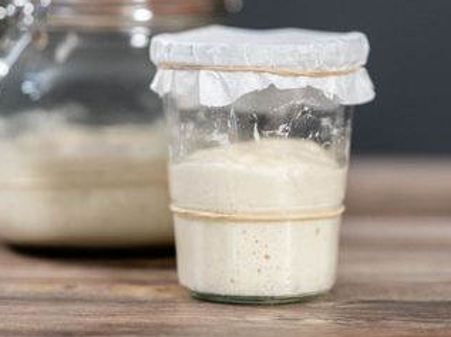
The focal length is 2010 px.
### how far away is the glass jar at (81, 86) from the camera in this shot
It's about 946 millimetres away.

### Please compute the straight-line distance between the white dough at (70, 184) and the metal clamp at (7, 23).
approx 90 millimetres

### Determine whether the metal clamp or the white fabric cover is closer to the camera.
The white fabric cover is in front.

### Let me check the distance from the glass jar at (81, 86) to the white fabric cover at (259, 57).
Looks like 142 millimetres.

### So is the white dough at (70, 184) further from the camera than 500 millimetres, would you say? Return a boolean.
true

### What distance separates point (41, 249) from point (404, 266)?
Close to 175 millimetres.

